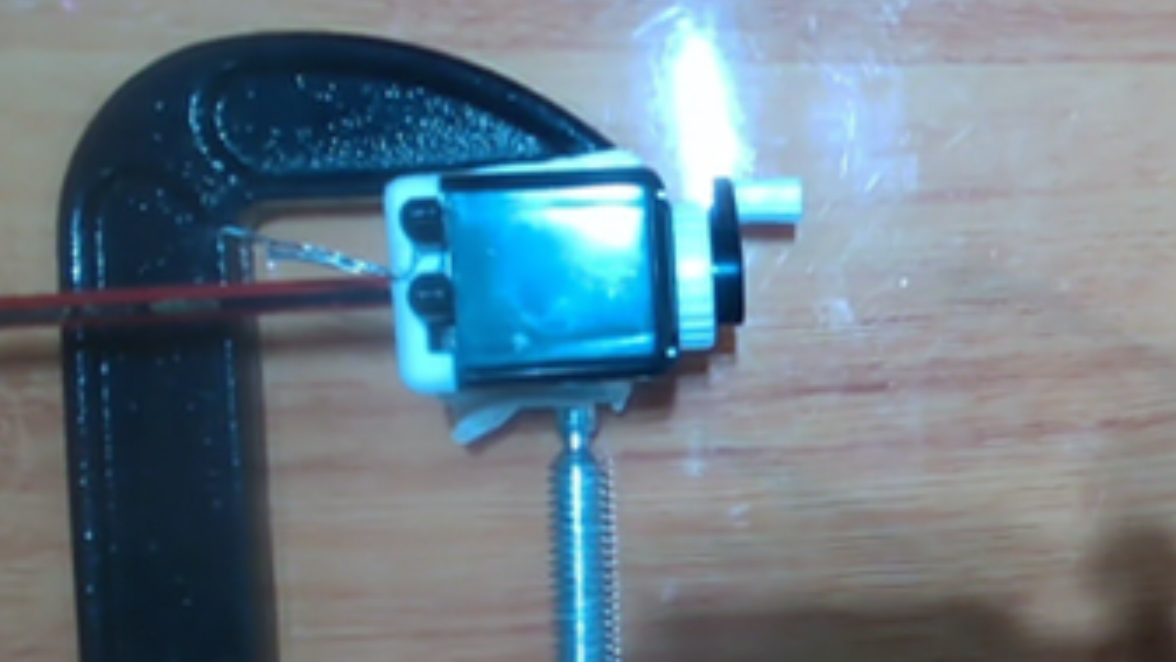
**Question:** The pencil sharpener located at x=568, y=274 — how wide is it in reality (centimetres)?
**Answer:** 4.9 cm.

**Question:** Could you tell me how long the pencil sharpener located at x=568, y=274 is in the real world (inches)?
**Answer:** 3.0 in.

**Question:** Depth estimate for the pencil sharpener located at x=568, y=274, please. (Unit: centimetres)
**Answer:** 33.1 cm.

